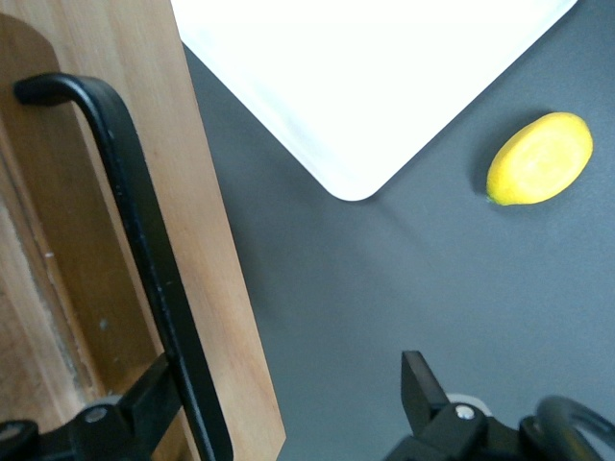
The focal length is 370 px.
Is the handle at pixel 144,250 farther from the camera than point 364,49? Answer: nope
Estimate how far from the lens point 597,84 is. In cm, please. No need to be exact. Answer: 29 cm
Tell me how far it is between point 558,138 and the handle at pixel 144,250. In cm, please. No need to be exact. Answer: 30 cm
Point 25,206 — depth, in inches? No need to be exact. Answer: 4 in
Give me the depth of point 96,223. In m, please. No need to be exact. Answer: 0.13 m
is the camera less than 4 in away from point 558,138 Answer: nope
